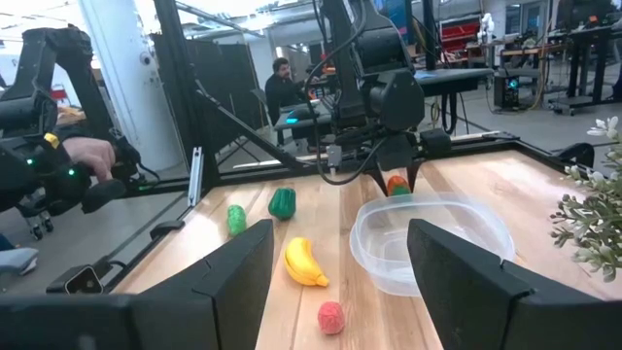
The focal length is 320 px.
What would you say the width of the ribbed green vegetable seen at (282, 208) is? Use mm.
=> around 44mm
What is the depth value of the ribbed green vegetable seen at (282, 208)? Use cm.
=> around 54.6cm
